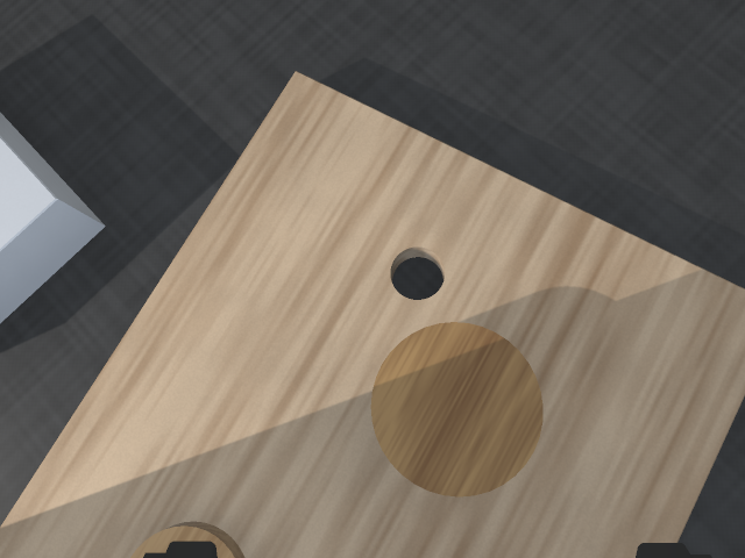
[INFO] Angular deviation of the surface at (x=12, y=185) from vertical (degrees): 90
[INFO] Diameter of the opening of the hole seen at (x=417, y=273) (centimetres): 1.9
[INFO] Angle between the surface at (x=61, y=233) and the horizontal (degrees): 90
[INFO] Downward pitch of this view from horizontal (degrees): 77
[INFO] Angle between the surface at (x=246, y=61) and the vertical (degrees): 90
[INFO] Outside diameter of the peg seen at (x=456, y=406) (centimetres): 5.1
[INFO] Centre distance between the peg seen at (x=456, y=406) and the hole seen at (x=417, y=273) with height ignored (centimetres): 4.7
